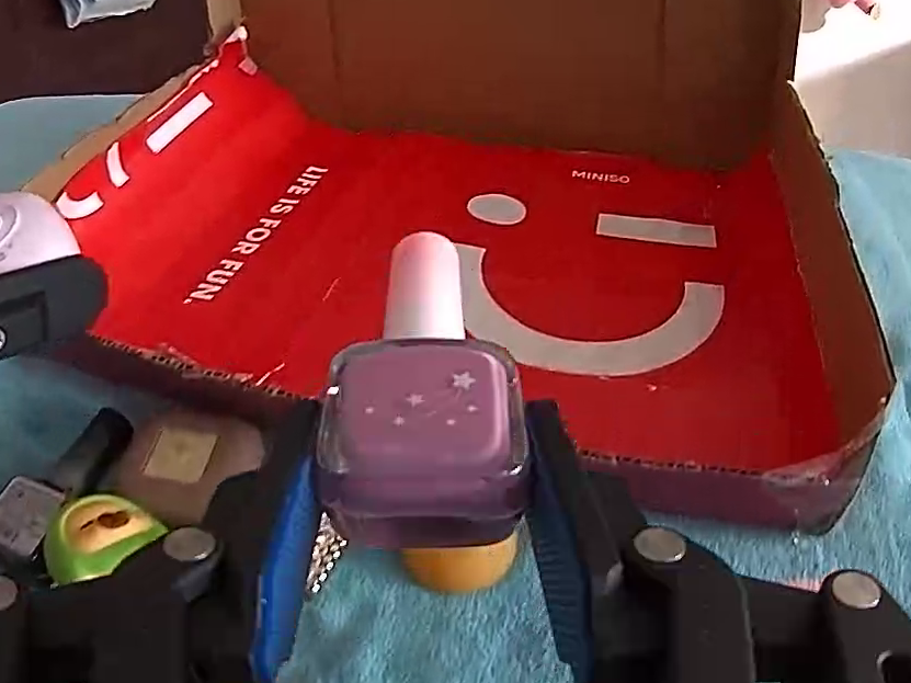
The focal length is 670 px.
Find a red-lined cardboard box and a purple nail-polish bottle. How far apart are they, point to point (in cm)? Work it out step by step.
Red-lined cardboard box: at (845, 255), depth ≈ 20.2 cm
Purple nail-polish bottle: at (419, 442), depth ≈ 10.5 cm
Difference across the image ≈ 15.2 cm
Depth difference = 20.2 - 10.5 = 9.7 cm
Total distance = sqrt(difference across the image^2 + depth difference^2) = sqrt(15.2^2 + 9.7^2) = 18.0 cm
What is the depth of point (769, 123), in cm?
35.8
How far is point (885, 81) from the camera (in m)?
1.225
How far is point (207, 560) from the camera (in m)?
0.072
